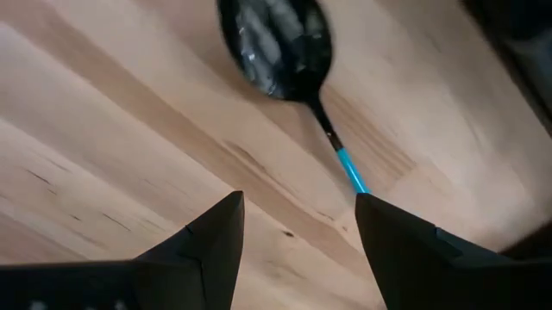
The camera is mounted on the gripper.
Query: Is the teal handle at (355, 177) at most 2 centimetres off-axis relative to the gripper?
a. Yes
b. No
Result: b
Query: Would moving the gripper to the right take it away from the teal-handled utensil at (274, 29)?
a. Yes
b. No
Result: a
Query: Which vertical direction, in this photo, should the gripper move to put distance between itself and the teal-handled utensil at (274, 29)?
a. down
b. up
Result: a
